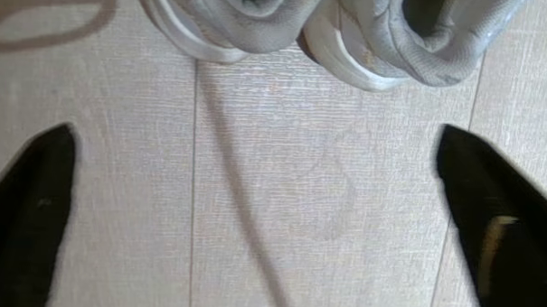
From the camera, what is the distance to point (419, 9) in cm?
31.3

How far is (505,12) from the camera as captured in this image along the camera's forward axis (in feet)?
0.944

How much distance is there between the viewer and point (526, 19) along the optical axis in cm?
40.4

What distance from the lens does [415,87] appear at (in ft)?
1.336

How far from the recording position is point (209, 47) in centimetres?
35.1

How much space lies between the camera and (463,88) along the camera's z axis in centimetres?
41.4

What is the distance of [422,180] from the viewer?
436 mm

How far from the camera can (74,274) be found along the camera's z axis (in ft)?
1.327
